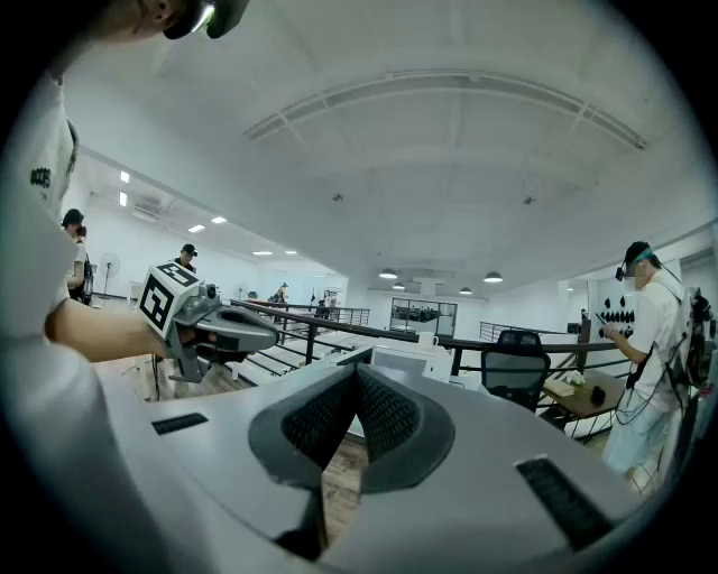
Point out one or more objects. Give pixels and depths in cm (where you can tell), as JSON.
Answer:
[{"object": "black chair", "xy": [517, 376]}, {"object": "white microwave", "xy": [401, 361], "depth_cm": 86.0}, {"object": "standing person", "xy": [651, 348]}]

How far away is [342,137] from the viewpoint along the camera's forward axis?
2.00 meters

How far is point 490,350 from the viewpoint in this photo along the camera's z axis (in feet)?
3.35

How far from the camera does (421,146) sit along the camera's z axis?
2.00 m

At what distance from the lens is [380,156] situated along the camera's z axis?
89.51 inches

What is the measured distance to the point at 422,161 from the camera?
2.24 meters

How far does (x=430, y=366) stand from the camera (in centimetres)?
78.6

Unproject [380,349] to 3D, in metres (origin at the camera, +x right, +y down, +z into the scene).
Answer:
(0.122, 0.358, 0.890)

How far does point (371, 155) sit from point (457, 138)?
1.28 m

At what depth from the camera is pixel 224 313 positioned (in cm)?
20.2

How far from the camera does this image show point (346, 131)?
191.3 cm

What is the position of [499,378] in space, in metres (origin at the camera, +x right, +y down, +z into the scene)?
(1.007, 0.676, 0.910)

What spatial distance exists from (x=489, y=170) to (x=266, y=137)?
3.53 meters
